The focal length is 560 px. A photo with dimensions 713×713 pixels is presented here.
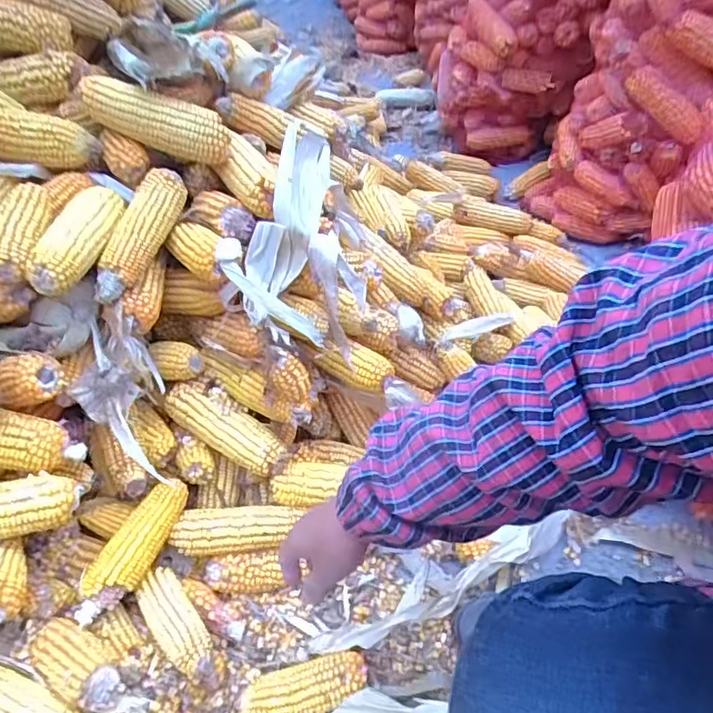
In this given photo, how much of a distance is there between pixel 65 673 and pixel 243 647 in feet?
0.588

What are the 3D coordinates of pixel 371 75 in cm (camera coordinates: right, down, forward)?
(3.9, -72.9, 145.3)

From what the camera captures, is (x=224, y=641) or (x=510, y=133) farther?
(x=510, y=133)

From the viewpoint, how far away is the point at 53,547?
59.3cm

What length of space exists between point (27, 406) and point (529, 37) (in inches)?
35.64

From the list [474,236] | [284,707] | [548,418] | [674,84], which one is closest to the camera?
[548,418]

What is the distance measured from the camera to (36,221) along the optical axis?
0.519 meters

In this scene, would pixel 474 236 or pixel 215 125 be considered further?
pixel 474 236

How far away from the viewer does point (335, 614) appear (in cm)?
62.2

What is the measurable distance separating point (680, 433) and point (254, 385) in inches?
18.61

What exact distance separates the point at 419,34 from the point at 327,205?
868 mm

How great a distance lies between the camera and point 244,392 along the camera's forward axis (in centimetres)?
64.5

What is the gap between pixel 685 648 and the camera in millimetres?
252

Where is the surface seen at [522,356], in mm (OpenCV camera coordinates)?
(105, 0, 355)

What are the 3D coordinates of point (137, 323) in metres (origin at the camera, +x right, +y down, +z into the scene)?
(-0.221, -0.034, 0.568)

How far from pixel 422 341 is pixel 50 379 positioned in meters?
0.463

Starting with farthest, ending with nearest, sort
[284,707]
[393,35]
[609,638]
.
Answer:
1. [393,35]
2. [284,707]
3. [609,638]

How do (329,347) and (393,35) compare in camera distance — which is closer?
(329,347)

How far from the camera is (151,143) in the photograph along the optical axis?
1.910 ft

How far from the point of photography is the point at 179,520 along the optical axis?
0.615 m

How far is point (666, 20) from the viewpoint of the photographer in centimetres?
69.8

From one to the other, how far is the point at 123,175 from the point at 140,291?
5.10 inches

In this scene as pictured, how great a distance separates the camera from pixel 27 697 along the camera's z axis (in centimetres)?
48.6
